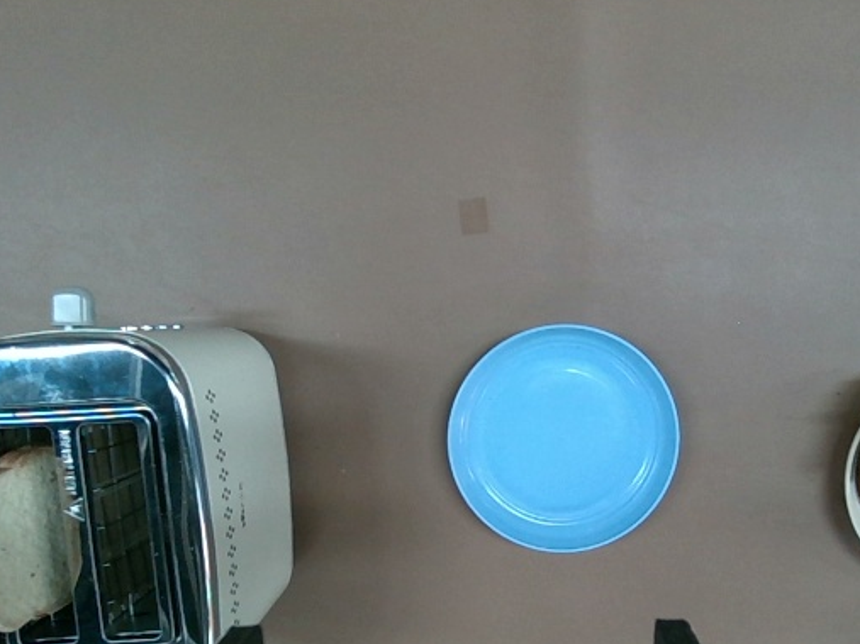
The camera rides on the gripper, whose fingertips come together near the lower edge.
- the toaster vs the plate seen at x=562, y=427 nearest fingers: the toaster
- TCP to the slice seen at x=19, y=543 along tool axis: 21.6 cm
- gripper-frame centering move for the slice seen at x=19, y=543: 27.8 cm left / 4.8 cm down
